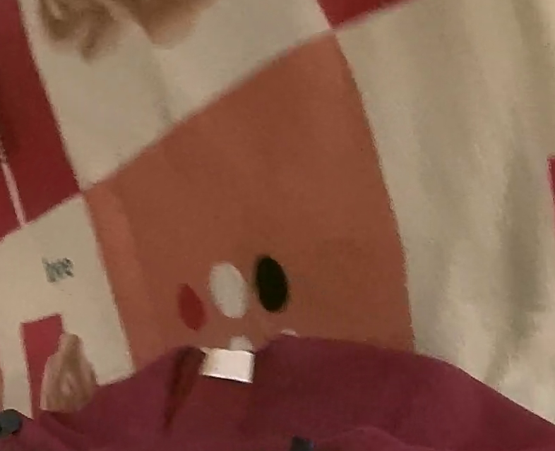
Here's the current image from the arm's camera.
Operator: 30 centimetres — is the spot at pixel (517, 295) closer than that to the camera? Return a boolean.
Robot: True
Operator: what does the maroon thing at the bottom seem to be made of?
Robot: it looks like it's made of fabric.
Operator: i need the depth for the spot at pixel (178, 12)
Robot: 26.2 centimetres.
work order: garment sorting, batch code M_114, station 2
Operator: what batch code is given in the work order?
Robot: the batch code is M_114.
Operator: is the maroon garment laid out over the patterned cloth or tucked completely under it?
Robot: it's lying on top of the patterned cloth, covering part of it.
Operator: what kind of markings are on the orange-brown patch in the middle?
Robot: it has oval spots on it, including red, white and black ones.
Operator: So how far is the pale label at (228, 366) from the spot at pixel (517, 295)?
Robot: 17.7 centimetres.
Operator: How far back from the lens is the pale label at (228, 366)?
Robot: 26.4 centimetres.
